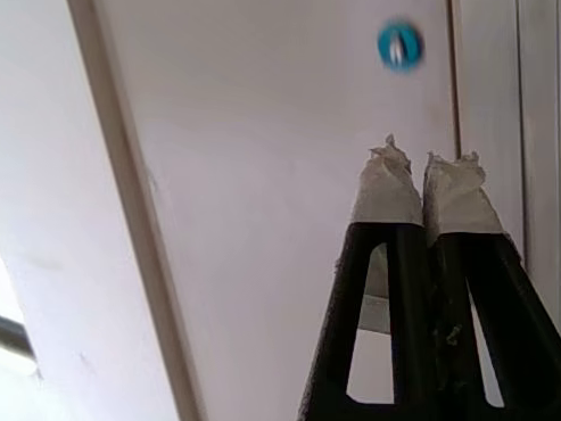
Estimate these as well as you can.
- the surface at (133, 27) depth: 101 cm
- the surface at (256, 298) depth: 108 cm
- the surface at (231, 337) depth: 115 cm
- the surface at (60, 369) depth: 150 cm
